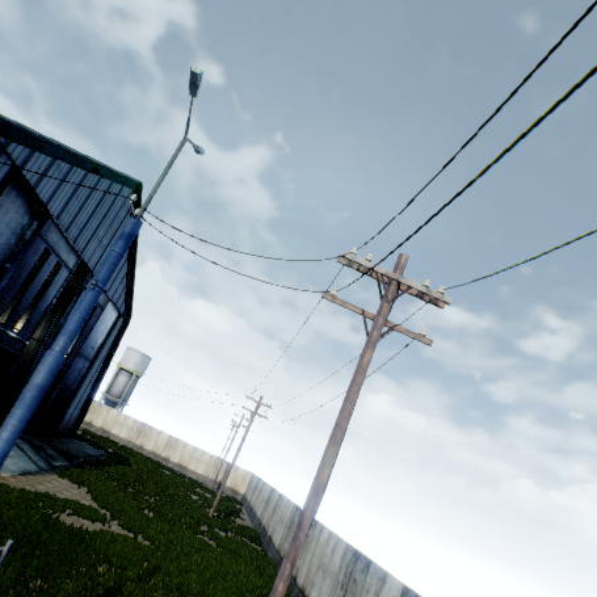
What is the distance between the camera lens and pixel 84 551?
12323mm

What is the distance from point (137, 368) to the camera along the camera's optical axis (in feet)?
196

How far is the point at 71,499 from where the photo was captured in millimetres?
17255

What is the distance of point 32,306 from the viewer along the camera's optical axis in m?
33.7

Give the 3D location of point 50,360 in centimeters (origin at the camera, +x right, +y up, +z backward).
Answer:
(-388, -97, -610)

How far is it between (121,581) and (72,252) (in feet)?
53.9

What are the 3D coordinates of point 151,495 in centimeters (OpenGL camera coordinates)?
(-1012, -1356, -2679)

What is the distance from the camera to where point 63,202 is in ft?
63.4

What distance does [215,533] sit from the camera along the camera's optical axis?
2510 centimetres

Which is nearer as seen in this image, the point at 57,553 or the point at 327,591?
the point at 57,553

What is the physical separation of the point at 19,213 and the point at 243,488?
44.8m

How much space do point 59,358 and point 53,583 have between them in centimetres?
731

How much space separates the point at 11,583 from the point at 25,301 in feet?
45.6

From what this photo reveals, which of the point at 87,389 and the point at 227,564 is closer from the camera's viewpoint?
the point at 227,564

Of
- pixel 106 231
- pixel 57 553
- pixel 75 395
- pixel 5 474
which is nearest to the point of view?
pixel 57 553

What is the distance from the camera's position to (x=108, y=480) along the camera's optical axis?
78.9ft

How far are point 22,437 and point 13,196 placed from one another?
1517 cm

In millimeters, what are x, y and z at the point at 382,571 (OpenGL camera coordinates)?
(2492, -8276, -12336)

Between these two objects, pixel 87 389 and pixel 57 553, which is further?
pixel 87 389

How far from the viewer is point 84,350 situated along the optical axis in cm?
2850

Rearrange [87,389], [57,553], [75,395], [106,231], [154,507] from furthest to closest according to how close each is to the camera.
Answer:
[87,389] → [75,395] → [106,231] → [154,507] → [57,553]

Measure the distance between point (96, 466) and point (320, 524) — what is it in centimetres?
1760

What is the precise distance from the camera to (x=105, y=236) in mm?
24931
